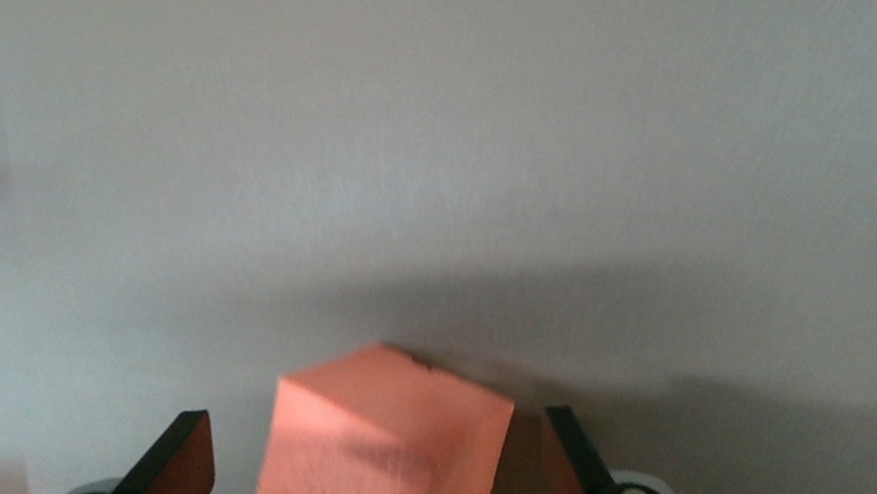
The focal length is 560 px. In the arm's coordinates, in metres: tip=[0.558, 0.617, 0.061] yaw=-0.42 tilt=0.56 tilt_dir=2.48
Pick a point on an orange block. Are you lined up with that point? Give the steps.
Orange block: at (385, 461)
Where the gripper would land: (379, 420)
Gap right in the image ≈ 0.006 m
Gap up in the image ≈ -0.008 m
Image right, in the arm's axes = (cos(yaw), sin(yaw)) = (cos(-0.42), sin(-0.42)) = (0.913, -0.408)
Image up, in the arm's axes = (-sin(yaw), cos(yaw)) = (0.408, 0.913)
Move = gap right × image right + gap up × image up = 0.006 × (0.913, -0.408) + (-0.008) × (0.408, 0.913) = (0.002, -0.010) m
Target = tip + move = (0.558, 0.617) + (0.002, -0.010) = (0.560, 0.607) m
Length of the move = √(0.002² + (-0.010)²) = 0.010 m
Lined up (within 0.02 m)? 0.010 < 0.02, so yes
